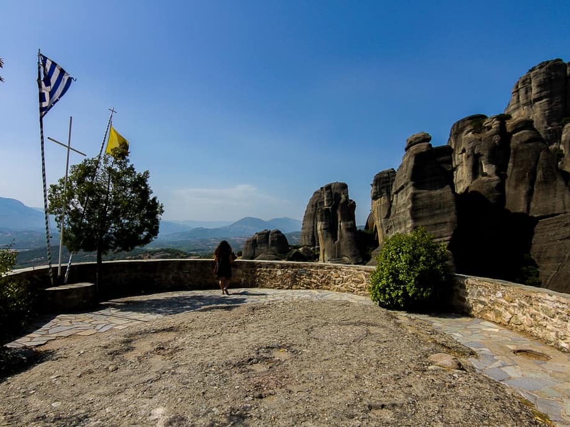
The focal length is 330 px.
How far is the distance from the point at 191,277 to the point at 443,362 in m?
10.0

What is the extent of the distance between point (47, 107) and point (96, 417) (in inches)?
372

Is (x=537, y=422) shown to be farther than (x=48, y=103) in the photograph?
No

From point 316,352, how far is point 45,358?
14.9 feet

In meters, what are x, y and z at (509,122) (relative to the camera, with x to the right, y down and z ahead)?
(17.19, -6.94, 25.47)

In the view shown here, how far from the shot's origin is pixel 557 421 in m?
3.55

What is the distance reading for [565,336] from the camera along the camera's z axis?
562 cm

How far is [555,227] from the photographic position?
62.2 feet

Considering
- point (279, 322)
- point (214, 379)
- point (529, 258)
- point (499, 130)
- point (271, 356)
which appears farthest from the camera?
point (499, 130)

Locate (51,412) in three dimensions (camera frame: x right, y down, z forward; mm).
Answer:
(-2623, 2237, 3627)

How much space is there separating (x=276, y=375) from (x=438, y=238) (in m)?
18.9

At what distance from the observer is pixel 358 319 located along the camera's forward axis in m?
7.40

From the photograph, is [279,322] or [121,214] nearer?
[279,322]

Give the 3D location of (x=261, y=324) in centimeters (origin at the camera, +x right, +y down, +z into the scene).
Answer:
(-52, 243, 712)

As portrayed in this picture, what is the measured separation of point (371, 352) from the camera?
535 cm

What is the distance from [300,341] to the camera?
19.6ft

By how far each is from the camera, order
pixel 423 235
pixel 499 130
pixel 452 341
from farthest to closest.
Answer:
pixel 499 130 > pixel 423 235 > pixel 452 341

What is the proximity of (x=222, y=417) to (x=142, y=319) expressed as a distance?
5.44 m

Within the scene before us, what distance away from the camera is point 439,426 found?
3346 mm

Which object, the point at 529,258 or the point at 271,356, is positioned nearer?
the point at 271,356

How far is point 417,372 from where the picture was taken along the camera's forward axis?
4.67m

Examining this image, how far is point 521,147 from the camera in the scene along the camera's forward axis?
22.0 m

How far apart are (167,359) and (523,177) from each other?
23817 millimetres
